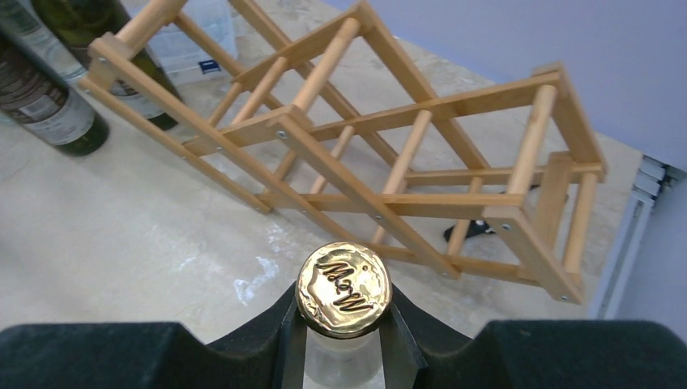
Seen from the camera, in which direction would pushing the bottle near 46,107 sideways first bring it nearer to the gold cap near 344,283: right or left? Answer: Right
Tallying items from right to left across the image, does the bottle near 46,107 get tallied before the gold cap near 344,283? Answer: No
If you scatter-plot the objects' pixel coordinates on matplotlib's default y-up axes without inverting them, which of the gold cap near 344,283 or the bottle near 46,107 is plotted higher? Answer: The gold cap
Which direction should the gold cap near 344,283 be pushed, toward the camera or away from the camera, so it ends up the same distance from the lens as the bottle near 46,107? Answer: Away from the camera
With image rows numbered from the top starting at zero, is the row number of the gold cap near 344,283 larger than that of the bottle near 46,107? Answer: Yes
